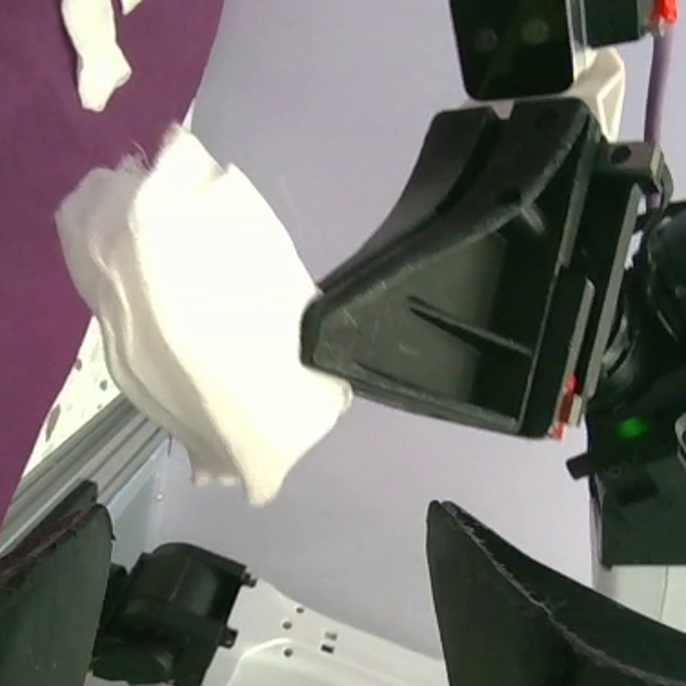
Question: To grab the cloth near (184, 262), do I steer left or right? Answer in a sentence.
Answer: To center on the cloth near (184, 262), the arm must translate left.

